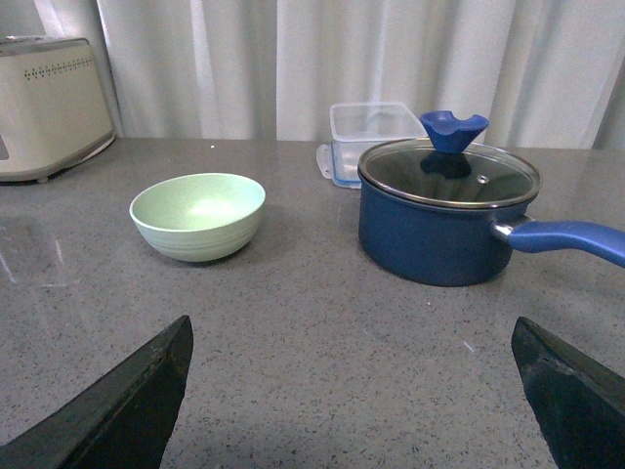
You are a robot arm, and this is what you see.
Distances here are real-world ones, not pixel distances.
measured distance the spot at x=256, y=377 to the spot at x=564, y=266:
0.319 meters.
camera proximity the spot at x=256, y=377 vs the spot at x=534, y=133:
The spot at x=256, y=377.
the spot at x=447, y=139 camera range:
0.336 meters.
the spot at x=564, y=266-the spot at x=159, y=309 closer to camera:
The spot at x=159, y=309.
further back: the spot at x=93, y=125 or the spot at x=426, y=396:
The spot at x=93, y=125.
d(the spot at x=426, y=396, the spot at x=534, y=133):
0.637 meters.
